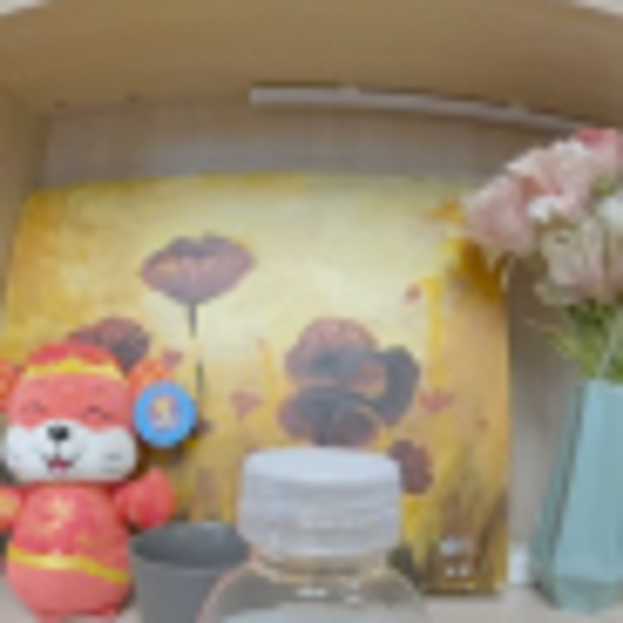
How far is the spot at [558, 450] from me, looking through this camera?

About 49.1 centimetres from the camera.

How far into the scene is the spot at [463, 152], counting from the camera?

I'd estimate 62.3 centimetres.

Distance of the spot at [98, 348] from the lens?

Estimated at 47.5 centimetres.

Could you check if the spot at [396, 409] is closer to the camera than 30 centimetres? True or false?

false

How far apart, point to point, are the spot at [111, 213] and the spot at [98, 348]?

About 17.6 centimetres apart.

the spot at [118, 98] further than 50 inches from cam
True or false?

false

